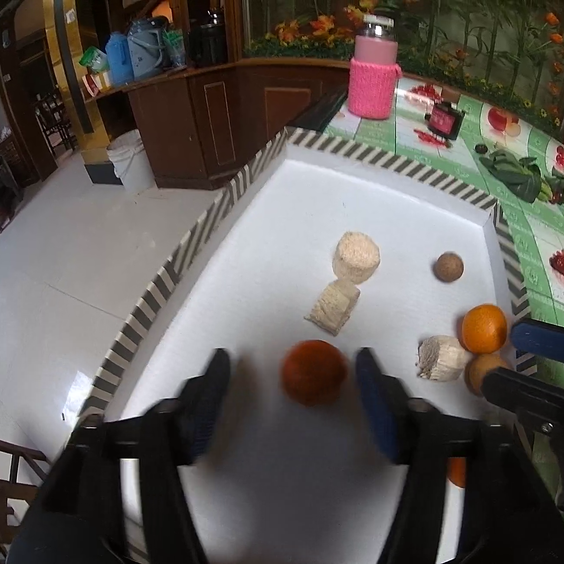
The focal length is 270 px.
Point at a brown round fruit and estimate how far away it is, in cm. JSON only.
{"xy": [313, 368], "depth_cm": 11.5}
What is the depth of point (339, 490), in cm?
10.4
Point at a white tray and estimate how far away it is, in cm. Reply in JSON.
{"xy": [292, 482], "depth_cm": 10.7}
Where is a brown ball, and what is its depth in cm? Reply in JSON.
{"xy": [448, 267], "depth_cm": 16.5}
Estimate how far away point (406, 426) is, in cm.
6.8
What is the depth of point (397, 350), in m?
0.148
